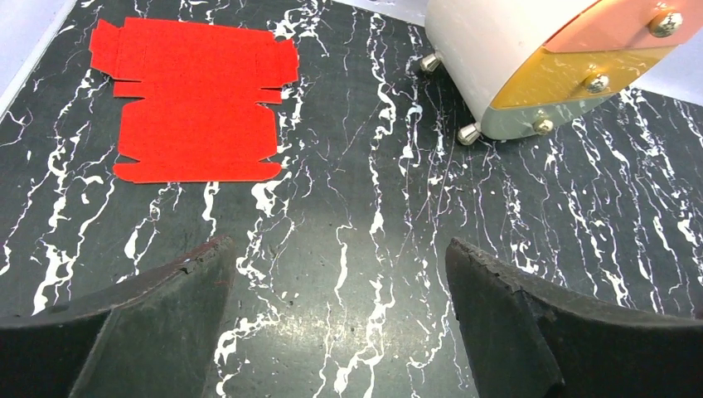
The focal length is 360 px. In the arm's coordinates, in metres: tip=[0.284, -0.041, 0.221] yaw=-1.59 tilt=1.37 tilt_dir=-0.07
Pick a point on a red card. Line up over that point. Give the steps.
Red card: pixel (203, 70)
Spot straight below the gripper: (282, 323)
Gap right in the image ≈ -0.118 m
Gap up in the image ≈ 0.281 m
Image right, in the arm's axes = (cos(yaw), sin(yaw)) = (cos(-1.59), sin(-1.59)) = (-0.019, -1.000)
Image up, in the arm's axes = (-sin(yaw), cos(yaw)) = (1.000, -0.019)
Move = gap right × image right + gap up × image up = -0.118 × (-0.019, -1.000) + 0.281 × (1.000, -0.019) = (0.283, 0.113) m
Goal = tip + move = (0.284, -0.041) + (0.283, 0.113) = (0.567, 0.072) m
Distance to move = √(0.283² + 0.113²) = 0.305 m
Lined up already (within 0.02 m)? 0.305 ≥ 0.02, so no
